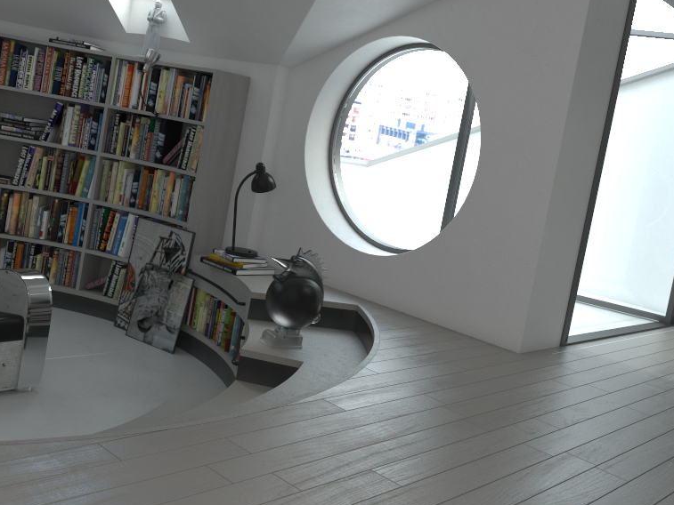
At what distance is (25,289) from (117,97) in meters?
2.18

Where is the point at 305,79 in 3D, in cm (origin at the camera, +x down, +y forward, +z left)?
(-127, 570, 23)

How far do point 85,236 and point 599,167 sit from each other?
387 centimetres

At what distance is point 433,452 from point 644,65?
39044 mm

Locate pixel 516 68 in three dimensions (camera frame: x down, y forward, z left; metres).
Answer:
(-1.09, 4.58, -1.06)

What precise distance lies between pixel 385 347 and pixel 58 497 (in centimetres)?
231

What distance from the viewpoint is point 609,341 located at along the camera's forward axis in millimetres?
5382

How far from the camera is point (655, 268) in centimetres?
2694

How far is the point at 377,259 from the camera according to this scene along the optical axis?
17.2 ft

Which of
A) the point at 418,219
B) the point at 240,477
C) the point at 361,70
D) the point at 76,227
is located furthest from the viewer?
the point at 418,219

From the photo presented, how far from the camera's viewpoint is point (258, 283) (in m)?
5.20

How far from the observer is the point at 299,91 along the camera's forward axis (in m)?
5.74

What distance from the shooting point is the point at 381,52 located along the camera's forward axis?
5527 millimetres

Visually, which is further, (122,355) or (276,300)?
(122,355)

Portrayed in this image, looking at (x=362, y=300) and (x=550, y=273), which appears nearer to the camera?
(x=550, y=273)

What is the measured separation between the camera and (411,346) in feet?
14.1

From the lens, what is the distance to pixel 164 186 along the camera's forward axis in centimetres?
600

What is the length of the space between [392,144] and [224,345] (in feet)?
100

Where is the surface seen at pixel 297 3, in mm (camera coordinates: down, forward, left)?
(-1562, 4842, 246)

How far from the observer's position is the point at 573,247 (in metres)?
4.81

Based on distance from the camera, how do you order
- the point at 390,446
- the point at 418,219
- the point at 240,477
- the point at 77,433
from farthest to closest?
the point at 418,219 > the point at 77,433 > the point at 390,446 > the point at 240,477

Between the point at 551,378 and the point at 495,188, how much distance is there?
3.81ft

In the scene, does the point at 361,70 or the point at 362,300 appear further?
the point at 361,70
